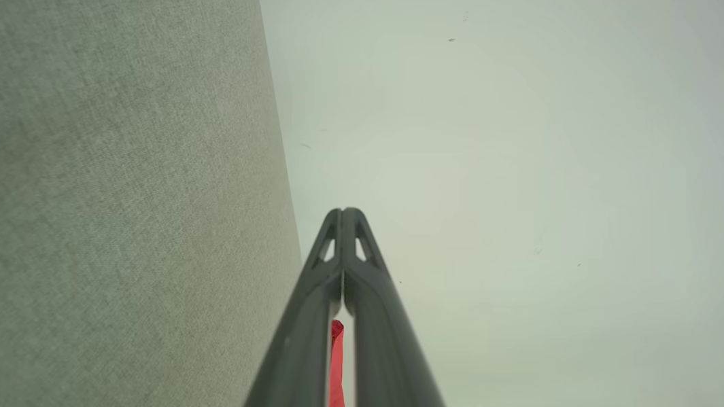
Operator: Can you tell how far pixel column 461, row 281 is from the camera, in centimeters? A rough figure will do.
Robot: Pixel column 461, row 281 sits about 67 cm away.
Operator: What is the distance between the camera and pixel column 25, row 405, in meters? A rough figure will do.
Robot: That's 0.12 m.
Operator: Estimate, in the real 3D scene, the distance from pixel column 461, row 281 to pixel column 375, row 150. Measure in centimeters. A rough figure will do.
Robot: I get 32 cm.
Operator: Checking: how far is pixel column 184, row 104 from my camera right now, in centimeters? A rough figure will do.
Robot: Estimated at 23 cm.
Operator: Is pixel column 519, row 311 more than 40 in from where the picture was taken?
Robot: No
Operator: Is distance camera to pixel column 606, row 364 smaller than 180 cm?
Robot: Yes
